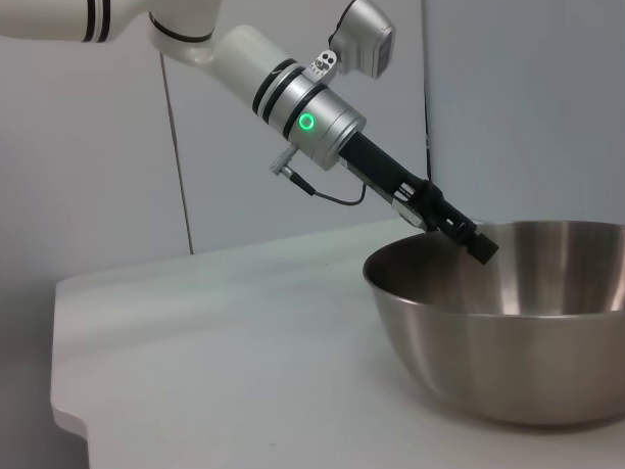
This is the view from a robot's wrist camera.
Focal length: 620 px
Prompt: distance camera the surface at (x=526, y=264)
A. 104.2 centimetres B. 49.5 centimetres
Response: B

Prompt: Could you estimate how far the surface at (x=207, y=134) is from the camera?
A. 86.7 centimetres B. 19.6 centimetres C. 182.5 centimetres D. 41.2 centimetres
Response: A

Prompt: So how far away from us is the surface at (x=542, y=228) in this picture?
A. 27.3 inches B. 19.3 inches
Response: B

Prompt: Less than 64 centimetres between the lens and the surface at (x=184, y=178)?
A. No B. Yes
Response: A

